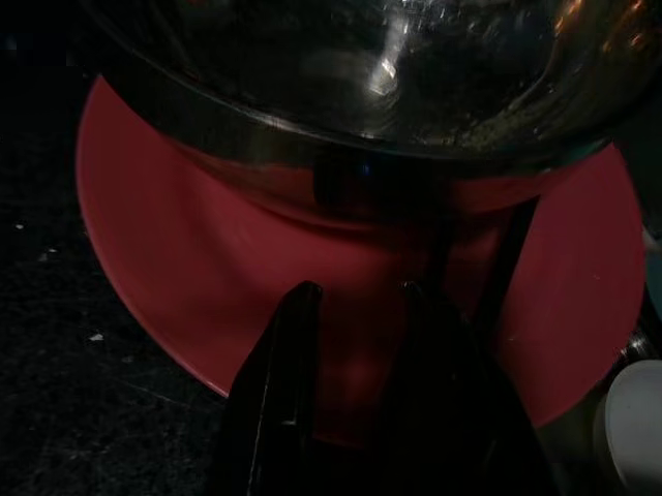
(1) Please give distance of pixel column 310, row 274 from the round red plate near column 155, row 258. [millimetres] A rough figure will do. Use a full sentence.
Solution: The vector from pixel column 310, row 274 to the round red plate near column 155, row 258 has a length of 48 mm.
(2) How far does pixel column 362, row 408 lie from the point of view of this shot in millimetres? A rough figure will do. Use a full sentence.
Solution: The estimated depth of pixel column 362, row 408 from the camera is 107 mm.
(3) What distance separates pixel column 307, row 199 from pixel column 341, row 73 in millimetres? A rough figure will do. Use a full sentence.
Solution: The distance of pixel column 307, row 199 from pixel column 341, row 73 is about 84 mm.
